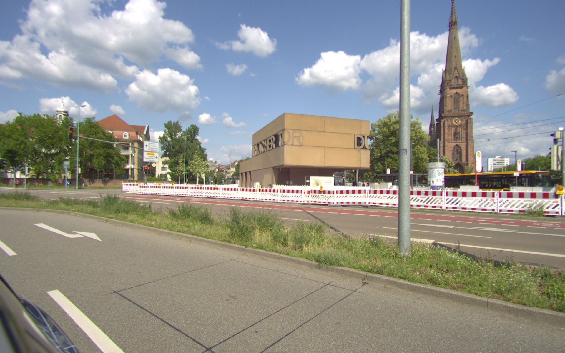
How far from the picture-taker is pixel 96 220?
35.7 ft

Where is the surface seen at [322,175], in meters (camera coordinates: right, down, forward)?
(4.89, -0.05, 32.08)

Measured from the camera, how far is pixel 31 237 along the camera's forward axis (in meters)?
7.76

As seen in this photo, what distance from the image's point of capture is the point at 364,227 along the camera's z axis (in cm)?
1005

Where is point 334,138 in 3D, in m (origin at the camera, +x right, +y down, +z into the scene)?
(5.37, -3.43, 28.11)

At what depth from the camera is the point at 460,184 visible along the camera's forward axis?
36.2 m

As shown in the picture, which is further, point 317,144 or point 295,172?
point 295,172

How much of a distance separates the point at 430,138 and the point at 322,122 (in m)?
61.8

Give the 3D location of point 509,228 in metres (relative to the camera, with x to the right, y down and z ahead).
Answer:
(7.46, 1.66, 9.48)

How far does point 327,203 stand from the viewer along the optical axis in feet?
64.3

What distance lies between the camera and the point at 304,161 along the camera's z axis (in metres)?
27.2

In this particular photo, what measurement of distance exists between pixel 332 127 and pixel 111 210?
67.6 feet

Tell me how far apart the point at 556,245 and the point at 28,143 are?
97280 mm

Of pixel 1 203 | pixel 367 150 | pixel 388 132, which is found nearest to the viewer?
pixel 1 203

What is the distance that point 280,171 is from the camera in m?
29.1

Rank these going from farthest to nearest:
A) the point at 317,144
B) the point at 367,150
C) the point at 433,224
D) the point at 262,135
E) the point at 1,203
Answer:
1. the point at 262,135
2. the point at 367,150
3. the point at 317,144
4. the point at 1,203
5. the point at 433,224

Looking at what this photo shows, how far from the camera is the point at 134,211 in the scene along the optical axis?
1257cm

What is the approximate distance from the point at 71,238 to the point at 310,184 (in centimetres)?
2226

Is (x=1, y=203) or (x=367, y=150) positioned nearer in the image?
(x=1, y=203)

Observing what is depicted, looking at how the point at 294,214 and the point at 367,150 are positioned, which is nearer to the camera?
the point at 294,214

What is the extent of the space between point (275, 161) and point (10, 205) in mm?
19565

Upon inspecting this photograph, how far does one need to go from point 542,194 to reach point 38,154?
98.8 meters

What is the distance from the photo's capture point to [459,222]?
11048mm
